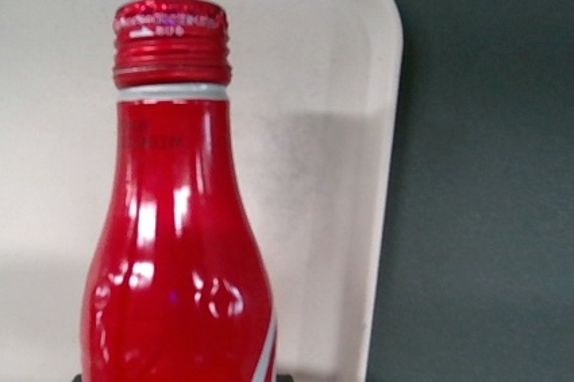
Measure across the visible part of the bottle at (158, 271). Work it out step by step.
True size ≈ 4.1 cm
Endpoints: (89, 271), (264, 271)
Apparent size = 264 - 89 = 175 px
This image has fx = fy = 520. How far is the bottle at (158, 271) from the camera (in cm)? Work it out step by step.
Distance from the camera = focal length × true size / apparent size = 520 × 4.1 / 175 = 12.2 cm
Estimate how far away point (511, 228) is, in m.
0.193
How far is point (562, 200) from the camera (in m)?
0.190
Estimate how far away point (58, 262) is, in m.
0.225
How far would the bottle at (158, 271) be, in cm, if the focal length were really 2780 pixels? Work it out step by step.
Distance from the camera = focal length × true size / apparent size = 2780 × 4.1 / 175 = 65.1 cm
